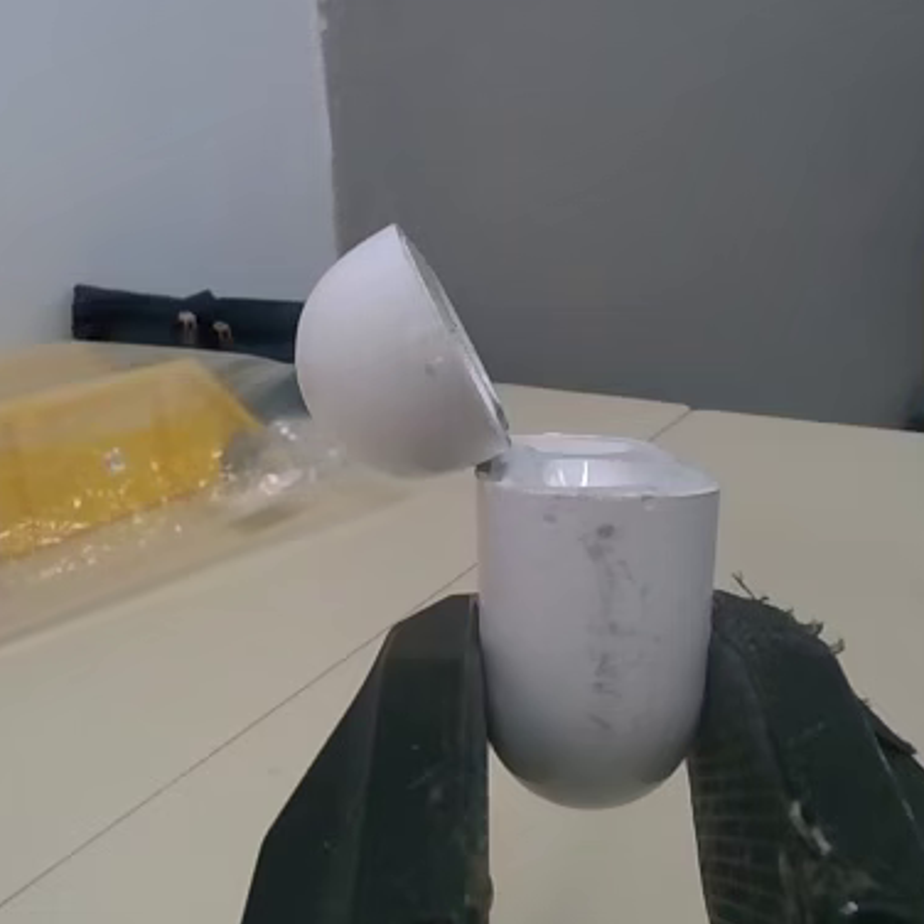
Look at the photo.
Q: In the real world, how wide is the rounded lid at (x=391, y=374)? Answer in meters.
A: roughly 0.015 m
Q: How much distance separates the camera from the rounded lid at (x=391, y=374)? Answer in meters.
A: roughly 0.078 m
